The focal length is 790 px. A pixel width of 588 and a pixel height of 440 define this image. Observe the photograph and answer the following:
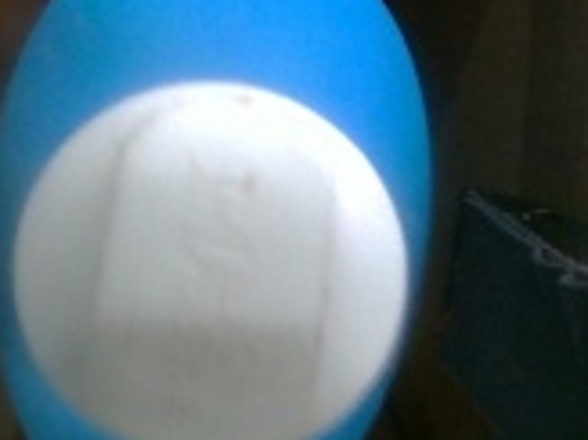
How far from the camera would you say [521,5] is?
0.421 ft

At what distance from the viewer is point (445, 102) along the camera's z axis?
0.167 m

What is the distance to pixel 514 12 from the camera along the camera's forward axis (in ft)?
0.420

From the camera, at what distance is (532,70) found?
5.12 inches

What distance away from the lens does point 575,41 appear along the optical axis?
0.384ft
